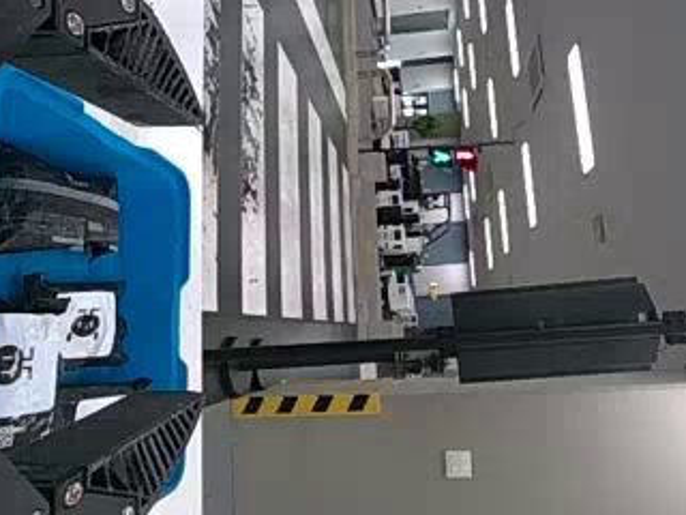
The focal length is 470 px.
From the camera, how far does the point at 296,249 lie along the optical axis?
3976mm

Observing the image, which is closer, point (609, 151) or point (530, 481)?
point (530, 481)

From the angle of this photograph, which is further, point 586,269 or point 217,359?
point 586,269

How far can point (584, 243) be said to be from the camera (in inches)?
180.72

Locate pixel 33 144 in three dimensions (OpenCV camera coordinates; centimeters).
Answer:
(-25.3, -9.2, 39.6)

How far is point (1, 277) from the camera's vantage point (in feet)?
1.261

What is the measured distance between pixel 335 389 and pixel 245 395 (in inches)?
19.58

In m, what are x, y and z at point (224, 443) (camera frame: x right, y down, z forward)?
(-0.594, 0.932, 2.377)

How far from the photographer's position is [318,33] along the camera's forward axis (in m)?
5.454

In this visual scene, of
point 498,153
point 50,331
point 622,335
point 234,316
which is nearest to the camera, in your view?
point 50,331

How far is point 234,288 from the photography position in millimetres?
2684

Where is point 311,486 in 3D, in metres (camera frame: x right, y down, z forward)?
(-0.155, 1.163, 2.380)

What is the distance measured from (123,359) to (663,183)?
3.573 m

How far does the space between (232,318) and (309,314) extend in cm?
167.6

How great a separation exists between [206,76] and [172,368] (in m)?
2.352

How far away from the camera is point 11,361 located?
1.021ft

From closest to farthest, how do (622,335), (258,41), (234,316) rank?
(622,335) < (234,316) < (258,41)

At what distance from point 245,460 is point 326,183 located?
3.418 m

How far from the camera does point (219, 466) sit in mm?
2328

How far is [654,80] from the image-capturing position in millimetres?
3063

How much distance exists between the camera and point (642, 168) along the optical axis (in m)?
3.310

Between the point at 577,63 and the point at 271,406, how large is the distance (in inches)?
164.51

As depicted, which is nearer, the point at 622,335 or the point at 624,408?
the point at 622,335
